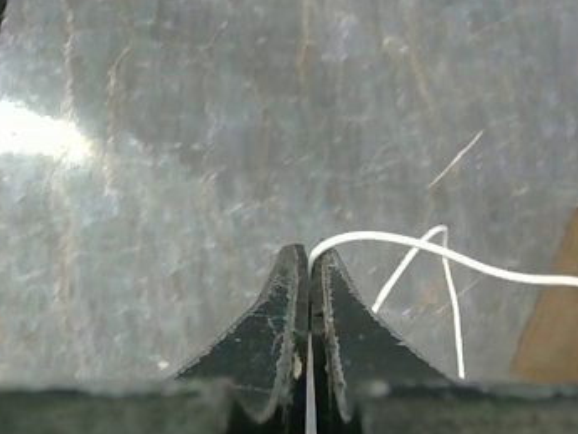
Looking at this photo, is the spot at pixel (x=148, y=171) or the spot at pixel (x=557, y=272) farther from where the picture was taken? Format: JSON
Answer: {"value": "spot at pixel (x=557, y=272)"}
Say whether the spot at pixel (x=64, y=413) is located less than 2 centimeters from the camera that shot this. Format: JSON
Answer: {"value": false}
Distance, the spot at pixel (x=64, y=413) to the spot at pixel (x=557, y=272), in centimetres? Format: JSON
Answer: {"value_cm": 51.0}
